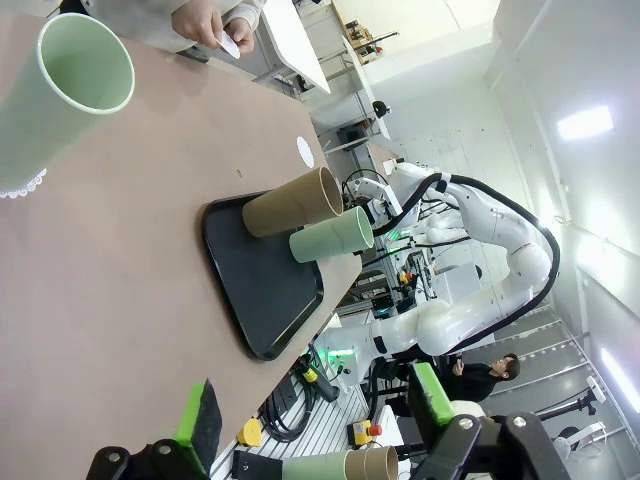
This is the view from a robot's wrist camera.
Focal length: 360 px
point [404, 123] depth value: 181 inches.
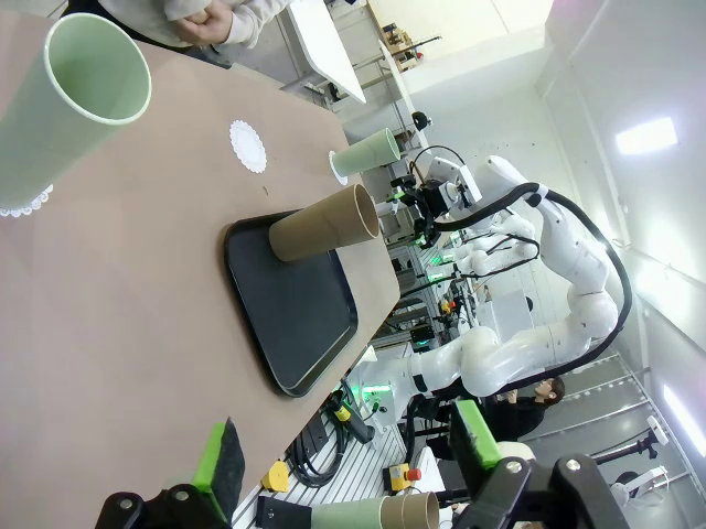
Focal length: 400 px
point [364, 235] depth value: 22 inches.
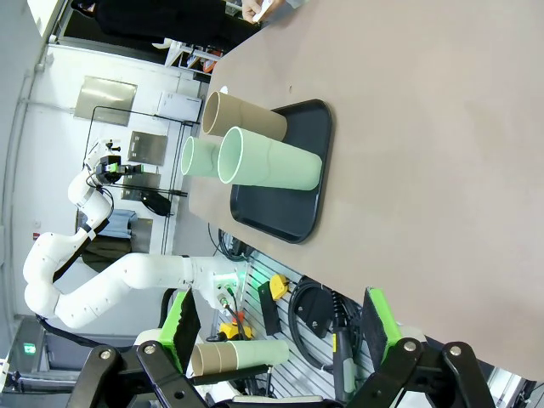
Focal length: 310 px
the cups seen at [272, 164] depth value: 18 inches.
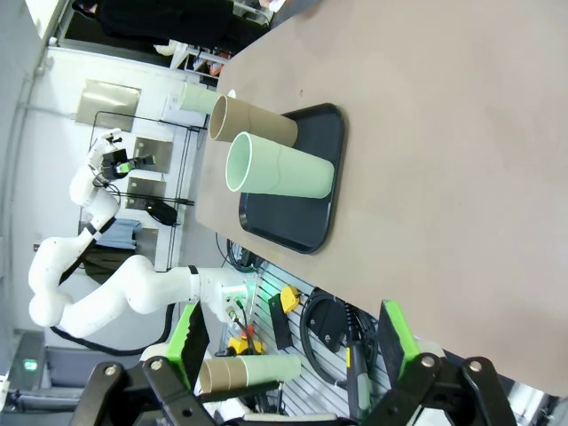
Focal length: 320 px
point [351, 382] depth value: 22 inches.
